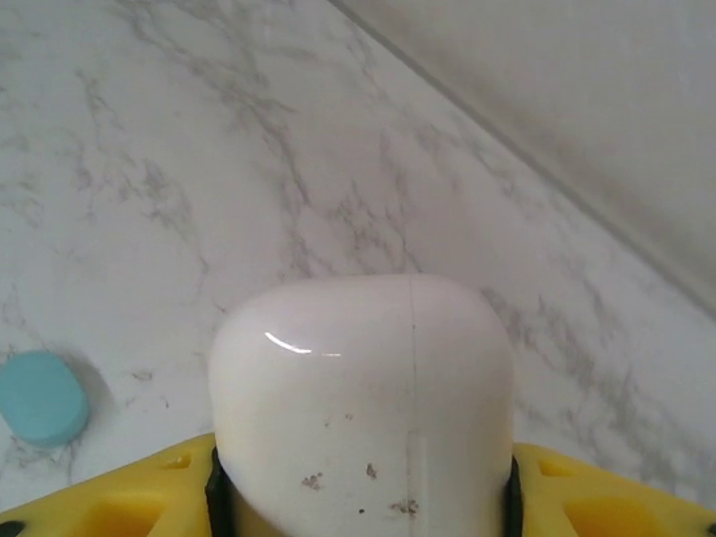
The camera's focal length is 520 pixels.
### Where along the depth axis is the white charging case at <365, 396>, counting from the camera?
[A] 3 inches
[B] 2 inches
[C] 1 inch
A

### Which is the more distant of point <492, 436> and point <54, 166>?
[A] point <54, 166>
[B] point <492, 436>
A

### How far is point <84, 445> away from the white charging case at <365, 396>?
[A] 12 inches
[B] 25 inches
A

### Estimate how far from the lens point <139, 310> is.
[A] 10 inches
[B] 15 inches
B

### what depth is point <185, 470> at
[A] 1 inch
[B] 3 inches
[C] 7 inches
B

